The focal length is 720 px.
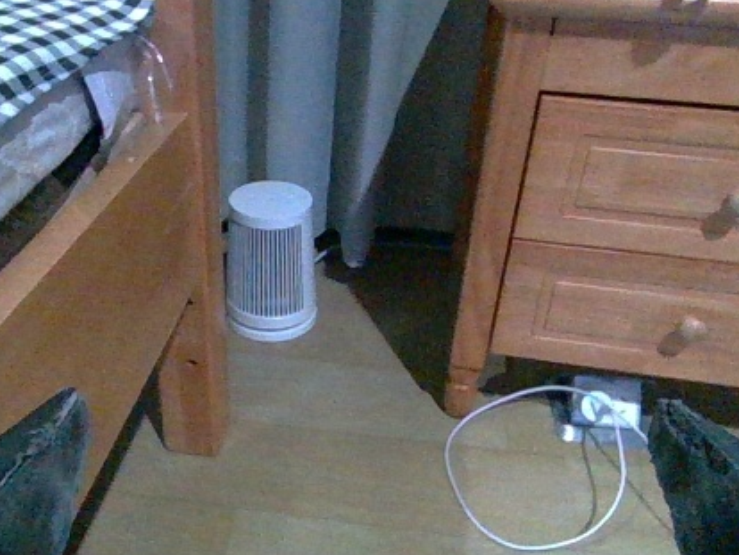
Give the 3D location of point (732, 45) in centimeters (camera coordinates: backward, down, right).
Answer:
(-60.9, -19.1, 29.7)

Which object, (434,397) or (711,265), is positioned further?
(434,397)

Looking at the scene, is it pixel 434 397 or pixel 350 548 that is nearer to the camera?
pixel 350 548

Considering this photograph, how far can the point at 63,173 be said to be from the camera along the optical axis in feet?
1.35

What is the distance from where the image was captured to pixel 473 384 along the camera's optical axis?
2.775 feet

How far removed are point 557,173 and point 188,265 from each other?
0.35 m

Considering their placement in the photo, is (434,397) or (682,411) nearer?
(682,411)

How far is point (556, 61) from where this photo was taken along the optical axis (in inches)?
24.75

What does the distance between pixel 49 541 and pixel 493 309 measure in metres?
0.71

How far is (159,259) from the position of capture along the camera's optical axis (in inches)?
19.88

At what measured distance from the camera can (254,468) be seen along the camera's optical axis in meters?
0.79

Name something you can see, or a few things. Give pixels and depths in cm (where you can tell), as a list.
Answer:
- small white ribbed appliance [272, 259]: 91.9 cm
- white cable [554, 539]

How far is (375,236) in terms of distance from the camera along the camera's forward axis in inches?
47.28

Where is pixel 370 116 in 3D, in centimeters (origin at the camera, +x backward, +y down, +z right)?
(-99.6, -22.4, 0.0)

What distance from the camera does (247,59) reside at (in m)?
0.96

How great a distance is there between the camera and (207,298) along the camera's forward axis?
0.65m

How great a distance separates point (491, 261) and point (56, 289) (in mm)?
485

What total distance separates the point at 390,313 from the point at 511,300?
326 mm
